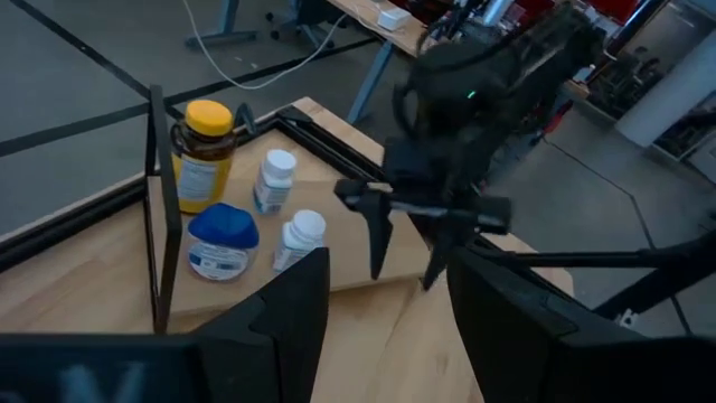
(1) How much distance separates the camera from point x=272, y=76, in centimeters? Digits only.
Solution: 287.0
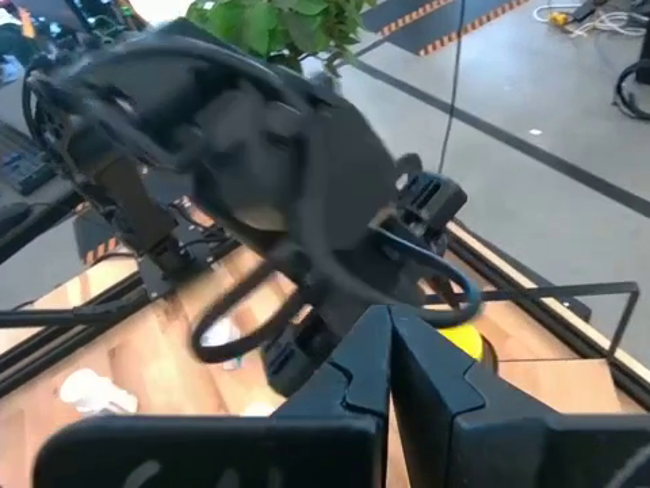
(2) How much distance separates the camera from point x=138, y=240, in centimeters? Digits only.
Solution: 68.0
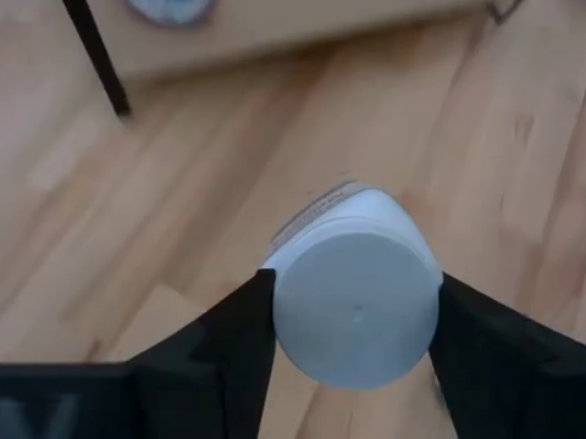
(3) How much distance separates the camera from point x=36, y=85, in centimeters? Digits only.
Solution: 30.9
